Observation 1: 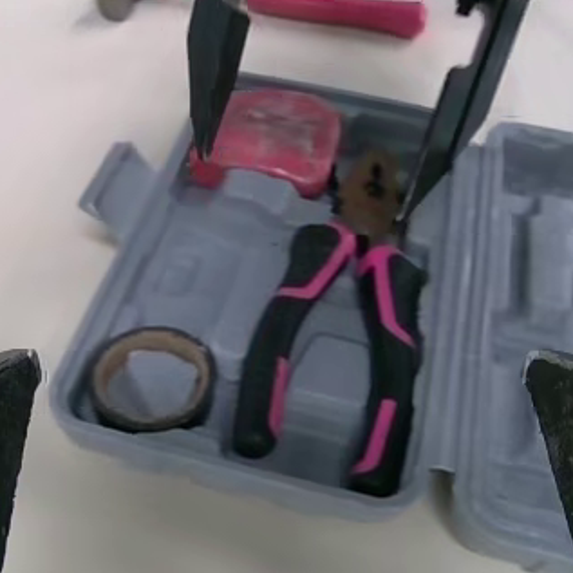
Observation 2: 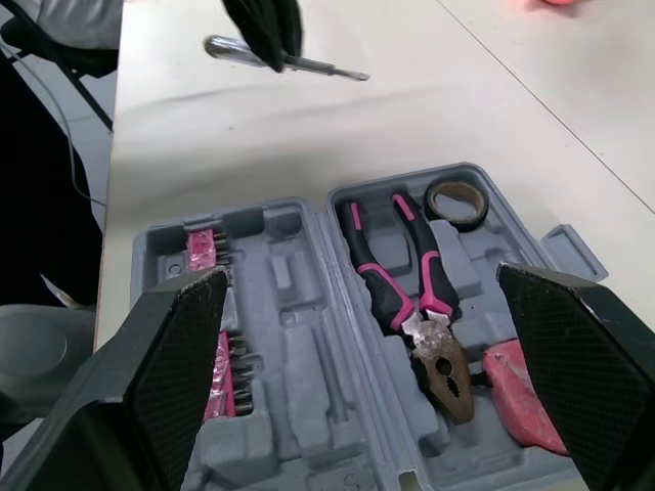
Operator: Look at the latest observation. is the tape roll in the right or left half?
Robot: Right.
